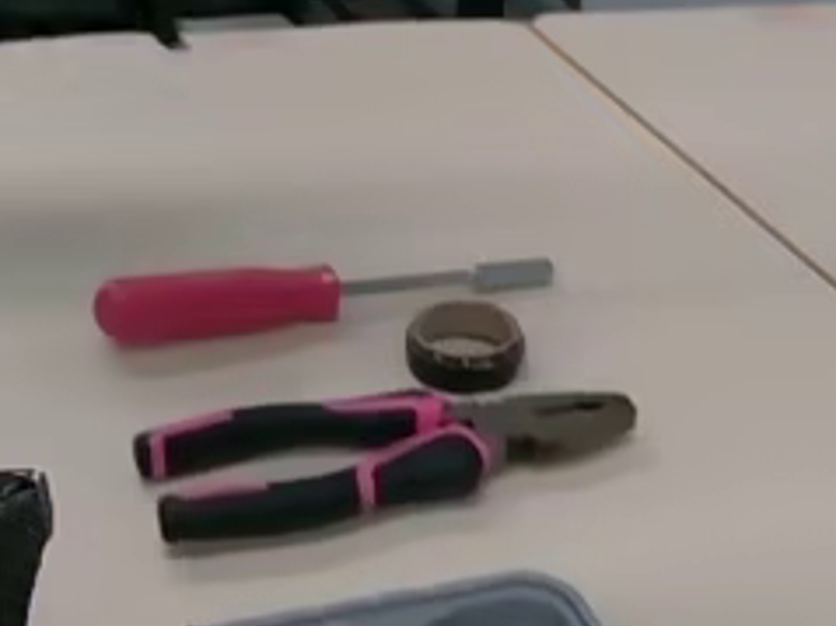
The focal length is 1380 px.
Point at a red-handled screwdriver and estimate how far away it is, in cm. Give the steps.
Position in the image: (194, 302)
Edge pixels: (95, 314), (552, 278)
Size in pixels = √((552 − 95)² + (314 − 278)²) = 458 px
True size ≈ 16.8 cm
Distance from the camera = focal length × true size / size in pixels = 1380 × 16.8 / 458 = 50.6 cm
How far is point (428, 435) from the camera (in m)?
0.398
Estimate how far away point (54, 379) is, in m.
0.454
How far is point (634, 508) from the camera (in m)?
0.402
